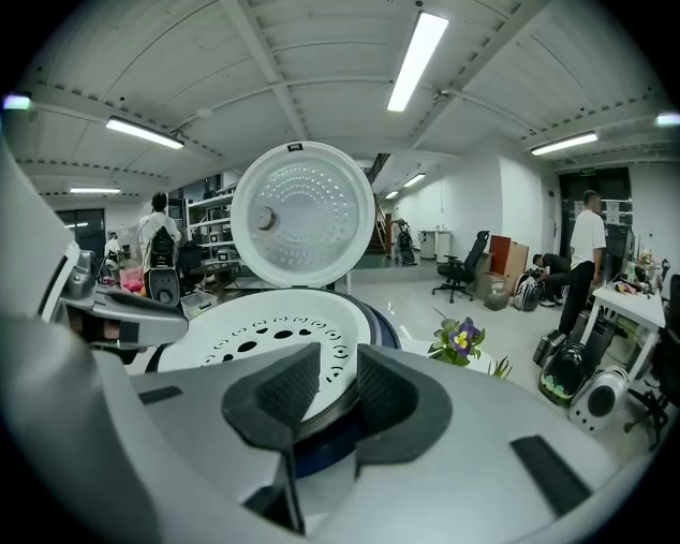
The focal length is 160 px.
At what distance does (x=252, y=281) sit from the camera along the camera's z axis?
9.528 ft

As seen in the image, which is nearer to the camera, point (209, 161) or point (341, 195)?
point (341, 195)

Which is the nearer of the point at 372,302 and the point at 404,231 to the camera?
the point at 372,302

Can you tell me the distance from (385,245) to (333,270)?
4.648 m

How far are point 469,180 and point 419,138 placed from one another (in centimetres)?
133.8

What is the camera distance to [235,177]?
12.295ft

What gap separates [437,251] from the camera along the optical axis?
3493 millimetres

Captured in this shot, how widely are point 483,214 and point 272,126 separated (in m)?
3.914

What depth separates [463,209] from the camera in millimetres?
2741

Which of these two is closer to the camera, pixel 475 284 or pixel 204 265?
pixel 475 284

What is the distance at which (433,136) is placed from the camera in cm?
213.9

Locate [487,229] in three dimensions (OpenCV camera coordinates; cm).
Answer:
(261.8, -74.3, 222.4)

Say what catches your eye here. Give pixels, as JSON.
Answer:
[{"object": "tray", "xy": [266, 329]}]

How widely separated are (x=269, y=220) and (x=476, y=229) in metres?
3.573

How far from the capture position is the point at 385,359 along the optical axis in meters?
0.083

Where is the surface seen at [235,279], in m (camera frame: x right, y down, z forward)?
(-2.035, 0.157, 2.841)

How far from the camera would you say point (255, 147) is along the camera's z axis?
248.1 centimetres

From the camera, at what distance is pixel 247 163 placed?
262.7 cm
